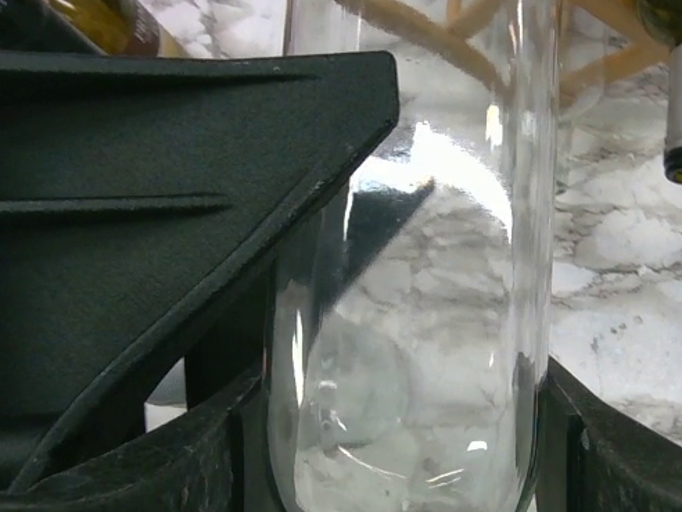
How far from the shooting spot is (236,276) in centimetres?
11.1

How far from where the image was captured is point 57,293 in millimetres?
115

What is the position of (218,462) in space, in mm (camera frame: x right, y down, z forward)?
(-18, 31, 92)

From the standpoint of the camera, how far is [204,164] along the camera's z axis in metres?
0.113

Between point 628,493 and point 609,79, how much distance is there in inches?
16.60

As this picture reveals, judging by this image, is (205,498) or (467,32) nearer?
(205,498)

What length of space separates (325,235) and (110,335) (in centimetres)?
4.2

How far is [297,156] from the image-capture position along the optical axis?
0.111 metres

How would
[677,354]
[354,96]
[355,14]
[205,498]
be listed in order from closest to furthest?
[205,498] < [354,96] < [355,14] < [677,354]

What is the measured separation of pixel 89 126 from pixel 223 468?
0.065 m

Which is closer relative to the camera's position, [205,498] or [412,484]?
[205,498]

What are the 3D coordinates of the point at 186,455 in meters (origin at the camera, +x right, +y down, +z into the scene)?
(-0.021, 0.028, 0.087)

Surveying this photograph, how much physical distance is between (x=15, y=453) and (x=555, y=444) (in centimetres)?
9.2

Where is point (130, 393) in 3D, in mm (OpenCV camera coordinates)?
(-37, 25, 112)

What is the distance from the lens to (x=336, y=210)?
0.391ft

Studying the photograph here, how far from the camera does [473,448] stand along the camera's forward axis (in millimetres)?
112

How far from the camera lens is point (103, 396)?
109 millimetres

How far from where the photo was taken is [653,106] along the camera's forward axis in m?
0.444

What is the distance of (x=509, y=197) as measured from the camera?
4.82 inches

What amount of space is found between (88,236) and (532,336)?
0.284ft

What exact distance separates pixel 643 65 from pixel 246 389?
394 millimetres

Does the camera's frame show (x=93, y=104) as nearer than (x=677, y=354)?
Yes

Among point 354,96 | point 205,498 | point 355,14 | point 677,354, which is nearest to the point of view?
point 205,498
